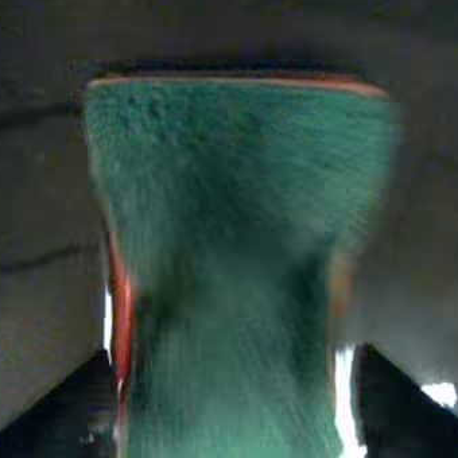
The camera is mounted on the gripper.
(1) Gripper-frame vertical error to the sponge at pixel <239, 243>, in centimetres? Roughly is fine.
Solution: Up 2cm.
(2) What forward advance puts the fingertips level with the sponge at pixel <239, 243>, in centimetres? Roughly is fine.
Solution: Approx. 2cm.
